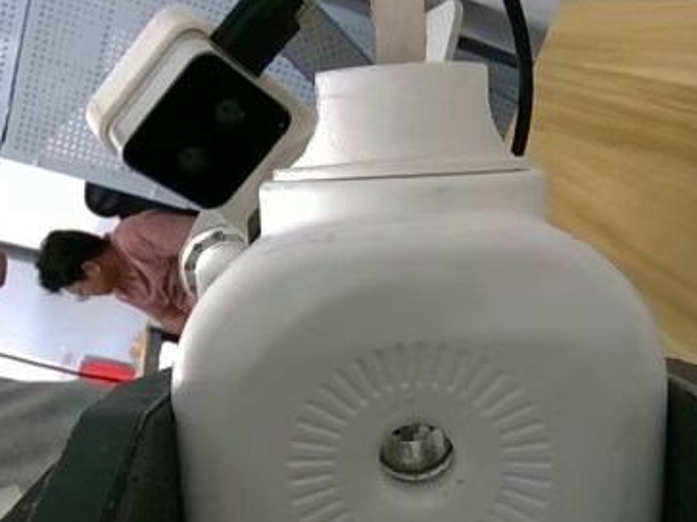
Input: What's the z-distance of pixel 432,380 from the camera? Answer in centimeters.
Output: 8.1
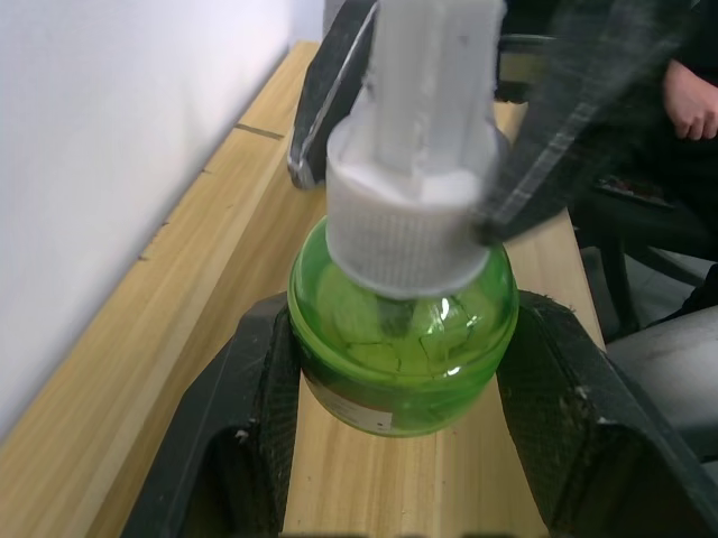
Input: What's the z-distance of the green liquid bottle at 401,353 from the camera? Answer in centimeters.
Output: 6.6
